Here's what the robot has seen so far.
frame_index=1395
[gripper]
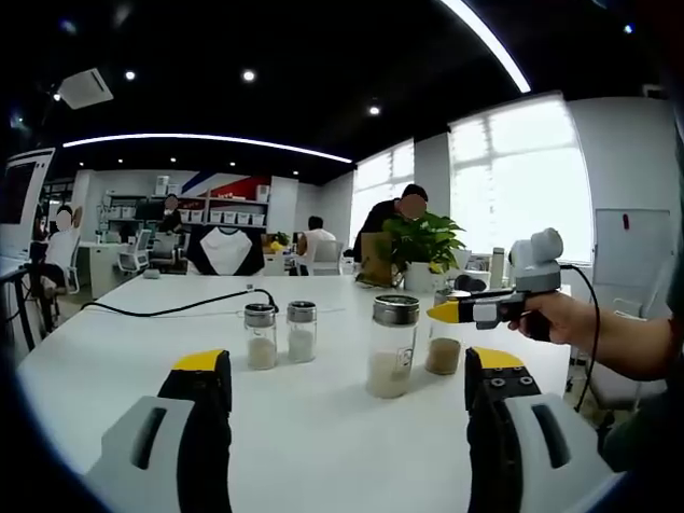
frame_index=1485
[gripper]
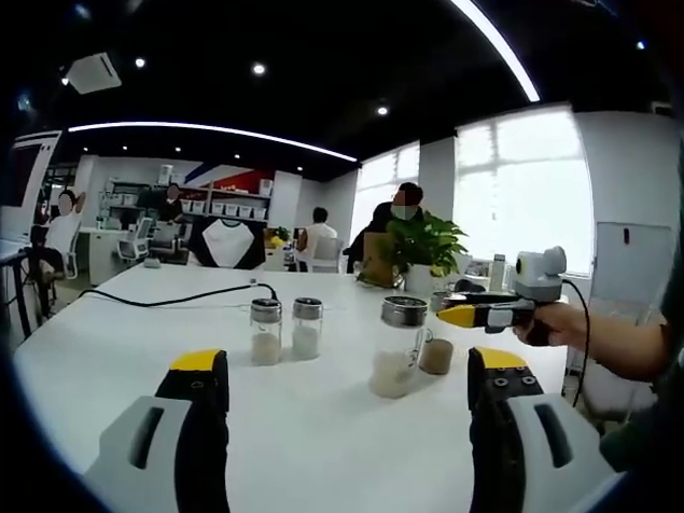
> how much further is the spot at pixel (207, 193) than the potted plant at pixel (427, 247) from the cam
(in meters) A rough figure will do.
Around 3.3 metres
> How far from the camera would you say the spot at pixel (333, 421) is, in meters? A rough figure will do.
Around 0.2 metres
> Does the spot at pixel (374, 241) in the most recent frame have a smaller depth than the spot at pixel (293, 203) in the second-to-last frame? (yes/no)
Yes
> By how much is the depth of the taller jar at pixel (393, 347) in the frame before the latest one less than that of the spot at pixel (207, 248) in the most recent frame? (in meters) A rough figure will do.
0.9 metres
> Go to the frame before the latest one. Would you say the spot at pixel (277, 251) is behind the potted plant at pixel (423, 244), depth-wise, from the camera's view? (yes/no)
Yes
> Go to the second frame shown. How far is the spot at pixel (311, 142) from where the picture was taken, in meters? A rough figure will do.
Around 3.9 metres
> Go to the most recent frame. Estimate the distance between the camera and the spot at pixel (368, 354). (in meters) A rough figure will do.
Around 0.4 metres
